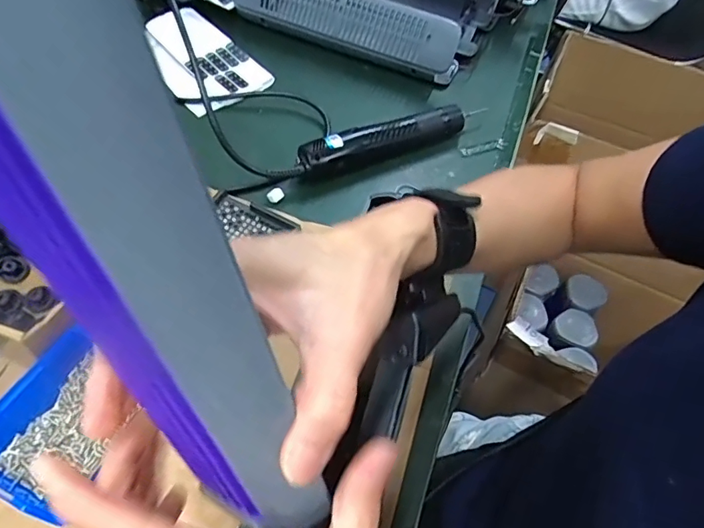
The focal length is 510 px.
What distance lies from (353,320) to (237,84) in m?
0.493

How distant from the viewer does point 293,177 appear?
514mm

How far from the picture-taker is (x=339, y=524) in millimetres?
214

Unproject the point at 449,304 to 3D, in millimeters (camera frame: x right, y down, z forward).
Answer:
(61, 25, 317)

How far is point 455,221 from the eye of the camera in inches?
11.18

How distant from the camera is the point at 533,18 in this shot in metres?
0.821

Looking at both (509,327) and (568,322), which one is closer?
(509,327)

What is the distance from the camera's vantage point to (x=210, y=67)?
2.048 feet

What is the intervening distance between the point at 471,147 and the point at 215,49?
1.137 feet

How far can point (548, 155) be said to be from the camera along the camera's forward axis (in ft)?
3.242

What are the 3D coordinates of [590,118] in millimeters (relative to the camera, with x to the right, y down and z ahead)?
(622, -379, 1324)

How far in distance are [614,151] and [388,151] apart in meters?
0.624

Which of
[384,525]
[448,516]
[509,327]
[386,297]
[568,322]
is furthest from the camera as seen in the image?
[568,322]

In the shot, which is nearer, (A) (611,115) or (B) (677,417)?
(B) (677,417)

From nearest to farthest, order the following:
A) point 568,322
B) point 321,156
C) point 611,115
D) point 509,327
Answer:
point 321,156
point 509,327
point 568,322
point 611,115

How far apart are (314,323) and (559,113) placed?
132.6 cm

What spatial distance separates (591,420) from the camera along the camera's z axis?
26.7cm

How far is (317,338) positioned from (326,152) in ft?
1.151

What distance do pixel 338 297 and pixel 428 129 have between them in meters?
0.405

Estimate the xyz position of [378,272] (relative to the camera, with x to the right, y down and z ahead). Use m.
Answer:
(0.011, 0.004, 0.215)

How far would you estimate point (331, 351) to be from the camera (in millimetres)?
195

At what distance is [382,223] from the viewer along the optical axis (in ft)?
0.793

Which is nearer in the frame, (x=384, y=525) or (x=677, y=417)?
(x=677, y=417)
